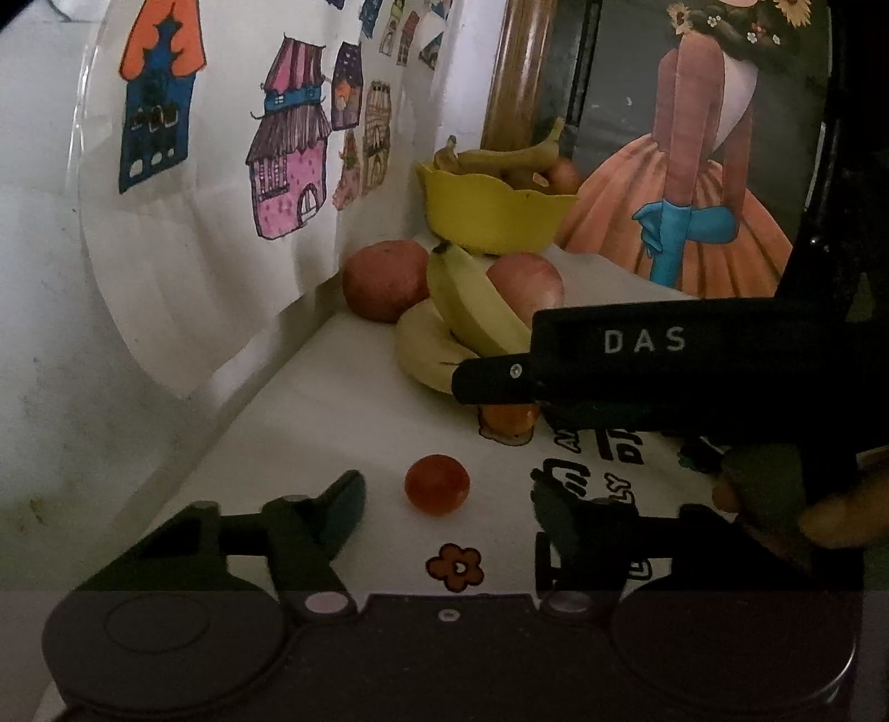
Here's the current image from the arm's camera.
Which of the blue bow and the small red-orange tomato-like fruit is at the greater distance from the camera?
The blue bow.
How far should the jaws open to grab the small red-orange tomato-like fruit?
26mm.
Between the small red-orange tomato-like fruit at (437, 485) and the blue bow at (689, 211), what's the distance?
895mm.
